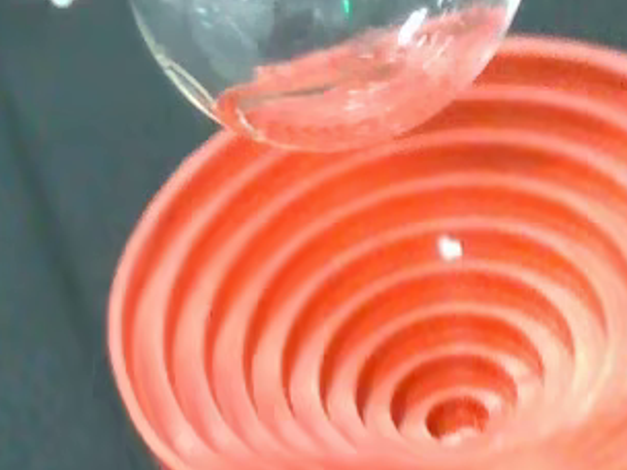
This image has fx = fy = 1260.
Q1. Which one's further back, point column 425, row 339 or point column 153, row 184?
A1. point column 153, row 184

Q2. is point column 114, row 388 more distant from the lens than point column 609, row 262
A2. Yes

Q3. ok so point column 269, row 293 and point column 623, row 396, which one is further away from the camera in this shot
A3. point column 269, row 293

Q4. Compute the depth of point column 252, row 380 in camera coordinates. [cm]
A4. 19.5

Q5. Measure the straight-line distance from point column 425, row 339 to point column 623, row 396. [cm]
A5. 4.5

